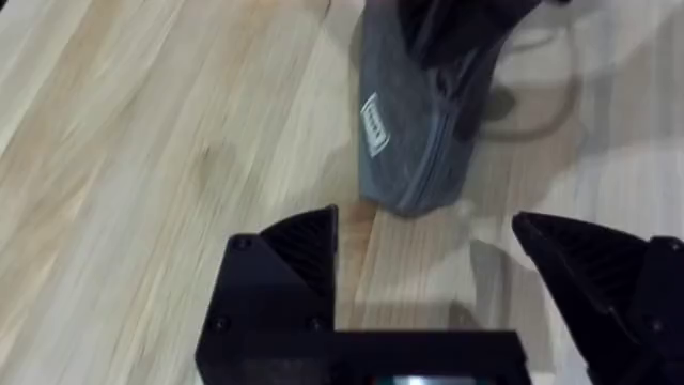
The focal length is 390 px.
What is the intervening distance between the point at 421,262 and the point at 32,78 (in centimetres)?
38.7

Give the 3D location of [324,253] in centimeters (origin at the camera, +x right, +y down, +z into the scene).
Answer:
(-0.6, 2.4, 16.0)

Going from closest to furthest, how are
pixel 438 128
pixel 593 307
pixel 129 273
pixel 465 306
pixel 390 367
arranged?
pixel 390 367 < pixel 593 307 < pixel 438 128 < pixel 465 306 < pixel 129 273

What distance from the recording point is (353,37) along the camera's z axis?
0.352 m

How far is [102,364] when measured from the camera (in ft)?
0.900

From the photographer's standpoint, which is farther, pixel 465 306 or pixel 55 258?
pixel 55 258

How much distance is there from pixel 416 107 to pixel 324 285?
137 millimetres

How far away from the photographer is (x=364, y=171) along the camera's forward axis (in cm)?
28.7

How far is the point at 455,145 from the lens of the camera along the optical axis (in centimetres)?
24.5

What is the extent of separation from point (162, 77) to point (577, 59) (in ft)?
1.191

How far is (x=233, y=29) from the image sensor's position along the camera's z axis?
0.364 meters

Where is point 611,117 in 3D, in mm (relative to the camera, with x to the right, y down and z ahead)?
(219, -64, 312)

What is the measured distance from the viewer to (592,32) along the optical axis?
34.0 cm

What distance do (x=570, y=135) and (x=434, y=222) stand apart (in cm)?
13.2

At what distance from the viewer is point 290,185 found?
1.016 feet

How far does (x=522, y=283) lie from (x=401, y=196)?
0.356 ft

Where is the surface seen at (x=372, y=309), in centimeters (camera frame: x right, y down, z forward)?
(2.4, 8.0, 27.5)

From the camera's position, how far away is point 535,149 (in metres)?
0.307

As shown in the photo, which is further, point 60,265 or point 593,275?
point 60,265

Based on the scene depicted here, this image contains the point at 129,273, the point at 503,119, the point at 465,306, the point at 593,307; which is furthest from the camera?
the point at 503,119

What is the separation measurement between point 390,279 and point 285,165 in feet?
0.401

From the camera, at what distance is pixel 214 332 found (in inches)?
4.86

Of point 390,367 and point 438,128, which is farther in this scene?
point 438,128
